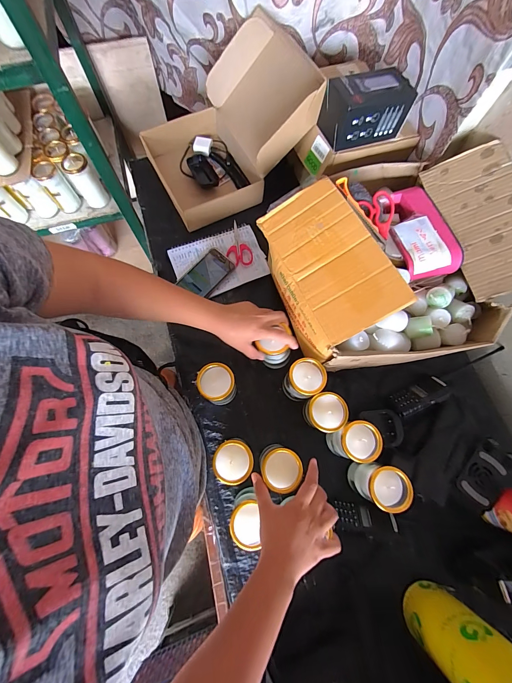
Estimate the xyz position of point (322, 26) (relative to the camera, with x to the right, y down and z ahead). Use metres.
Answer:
(0.152, -0.723, 0.650)

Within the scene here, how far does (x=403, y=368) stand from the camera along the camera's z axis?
24.32 inches

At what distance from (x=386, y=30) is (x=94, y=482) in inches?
38.81

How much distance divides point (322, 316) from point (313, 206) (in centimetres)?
19.8

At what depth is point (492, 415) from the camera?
0.586 m

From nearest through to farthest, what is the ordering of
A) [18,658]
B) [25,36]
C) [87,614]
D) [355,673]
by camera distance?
1. [18,658]
2. [87,614]
3. [355,673]
4. [25,36]

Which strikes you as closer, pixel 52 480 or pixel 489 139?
pixel 52 480

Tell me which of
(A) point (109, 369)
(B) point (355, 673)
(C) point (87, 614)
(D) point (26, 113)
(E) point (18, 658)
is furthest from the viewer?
(D) point (26, 113)

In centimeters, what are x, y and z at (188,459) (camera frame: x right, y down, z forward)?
(-8.7, 15.1, 37.9)

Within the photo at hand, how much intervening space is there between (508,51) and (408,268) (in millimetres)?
326

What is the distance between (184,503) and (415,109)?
2.777 ft

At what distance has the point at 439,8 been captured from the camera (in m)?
0.504

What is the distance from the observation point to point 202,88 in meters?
0.872

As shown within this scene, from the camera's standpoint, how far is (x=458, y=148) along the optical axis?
0.588 meters

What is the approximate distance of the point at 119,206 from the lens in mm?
901

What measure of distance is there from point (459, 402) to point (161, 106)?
4.216 feet

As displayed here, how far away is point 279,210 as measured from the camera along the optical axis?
1.733 ft

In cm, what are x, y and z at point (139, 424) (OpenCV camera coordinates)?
(-10.2, 7.2, 25.3)

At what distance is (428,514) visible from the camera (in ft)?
1.761

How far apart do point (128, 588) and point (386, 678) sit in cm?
45.4

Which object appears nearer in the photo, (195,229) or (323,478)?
(323,478)

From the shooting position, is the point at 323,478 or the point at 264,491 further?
the point at 323,478

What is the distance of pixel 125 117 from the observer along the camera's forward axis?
1.042m
